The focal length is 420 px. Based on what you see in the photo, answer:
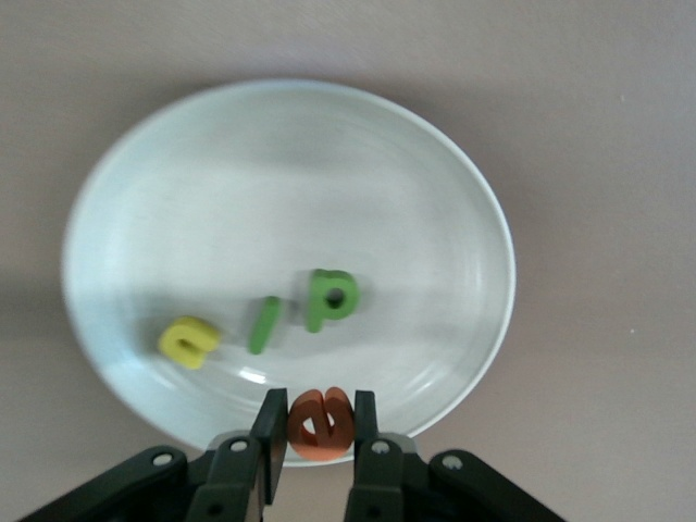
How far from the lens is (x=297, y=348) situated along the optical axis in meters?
0.226

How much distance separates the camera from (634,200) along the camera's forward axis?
20.7 cm

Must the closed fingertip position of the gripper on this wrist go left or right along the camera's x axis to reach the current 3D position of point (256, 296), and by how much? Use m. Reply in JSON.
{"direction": "left", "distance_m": 0.037}

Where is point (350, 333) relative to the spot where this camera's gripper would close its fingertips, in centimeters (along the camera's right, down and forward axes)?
(1.1, -2.2, 6.1)

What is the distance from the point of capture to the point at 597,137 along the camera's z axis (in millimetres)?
192

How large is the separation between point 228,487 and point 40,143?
16.8 cm

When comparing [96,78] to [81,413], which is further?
[81,413]

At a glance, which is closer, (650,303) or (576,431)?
(650,303)

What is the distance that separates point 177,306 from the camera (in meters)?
0.210

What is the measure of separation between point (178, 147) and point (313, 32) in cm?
7.1

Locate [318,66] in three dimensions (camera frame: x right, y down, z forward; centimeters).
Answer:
(-1.3, -8.1, 17.3)

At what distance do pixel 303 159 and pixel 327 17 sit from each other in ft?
0.184

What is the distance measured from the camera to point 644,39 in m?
0.176

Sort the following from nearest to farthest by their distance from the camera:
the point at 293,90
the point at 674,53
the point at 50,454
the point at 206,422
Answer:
the point at 293,90, the point at 674,53, the point at 206,422, the point at 50,454

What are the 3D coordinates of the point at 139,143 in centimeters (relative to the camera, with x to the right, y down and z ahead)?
(-7.9, -4.5, 15.7)

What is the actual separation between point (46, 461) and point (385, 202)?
0.259 meters

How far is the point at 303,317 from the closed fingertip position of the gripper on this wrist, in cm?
6.4

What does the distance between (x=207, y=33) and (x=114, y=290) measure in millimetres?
120

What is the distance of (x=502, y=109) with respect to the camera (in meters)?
0.184

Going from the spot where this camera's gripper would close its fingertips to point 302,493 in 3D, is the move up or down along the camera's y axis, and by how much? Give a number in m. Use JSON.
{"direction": "down", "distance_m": 0.095}

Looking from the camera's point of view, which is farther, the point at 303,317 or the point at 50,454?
the point at 50,454

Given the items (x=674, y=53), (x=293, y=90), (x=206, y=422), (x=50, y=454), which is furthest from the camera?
(x=50, y=454)

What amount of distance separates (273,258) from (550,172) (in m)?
0.138

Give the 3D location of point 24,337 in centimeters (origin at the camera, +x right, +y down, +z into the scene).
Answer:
(-17.0, 3.9, 21.7)

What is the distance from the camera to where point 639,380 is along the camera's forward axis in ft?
0.846

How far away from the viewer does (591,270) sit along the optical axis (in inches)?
8.77

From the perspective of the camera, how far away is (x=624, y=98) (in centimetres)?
18.6
